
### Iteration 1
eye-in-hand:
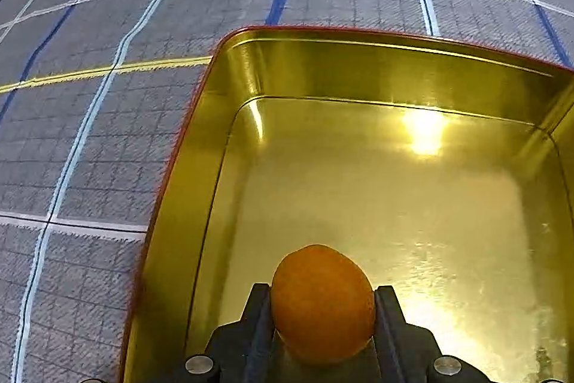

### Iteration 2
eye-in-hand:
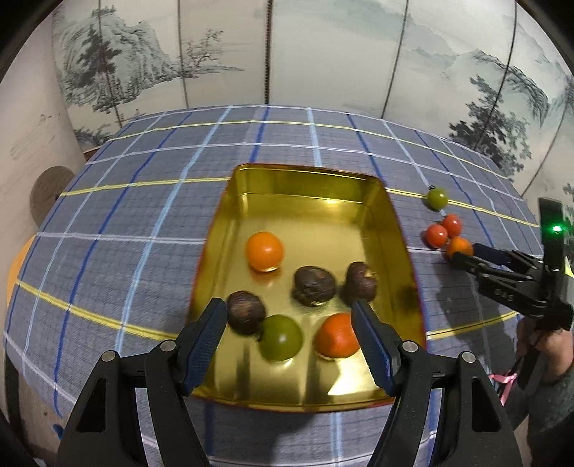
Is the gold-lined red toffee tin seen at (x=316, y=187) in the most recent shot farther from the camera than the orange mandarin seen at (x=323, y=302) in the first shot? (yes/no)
Yes
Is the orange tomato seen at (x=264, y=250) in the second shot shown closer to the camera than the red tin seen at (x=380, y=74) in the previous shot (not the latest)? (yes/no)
No
